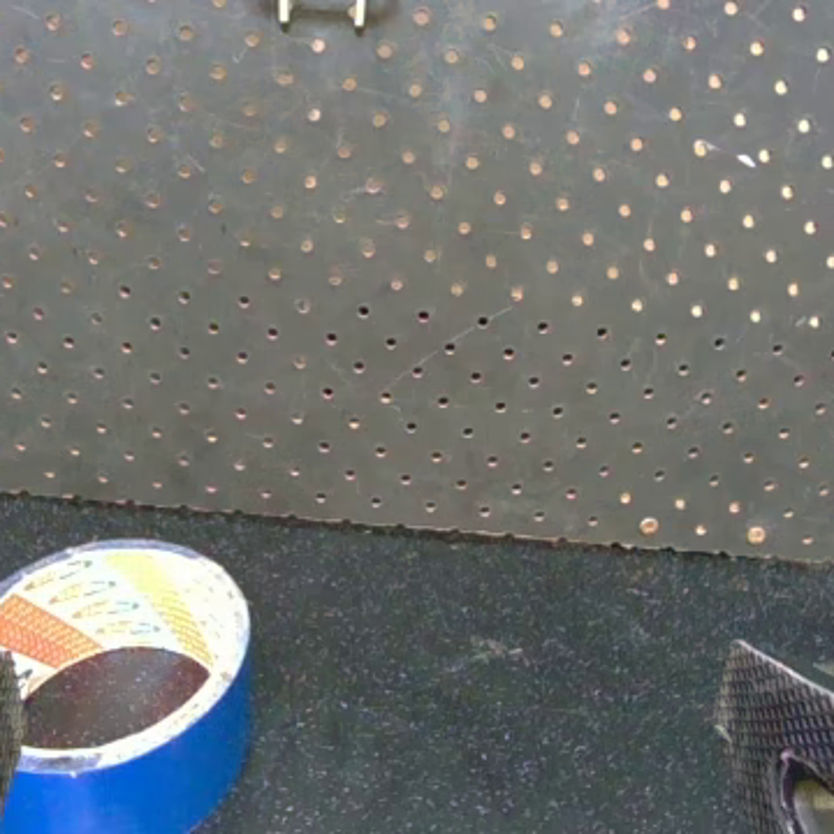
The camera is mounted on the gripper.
jaw tips to the tape roll forward along the tool axis:
13.7 cm
the pegboard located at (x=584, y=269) depth along approach from the fingertips:
23.7 cm
lateral correction for the tape roll:
left
side shift to align with the pegboard:
8.4 cm right
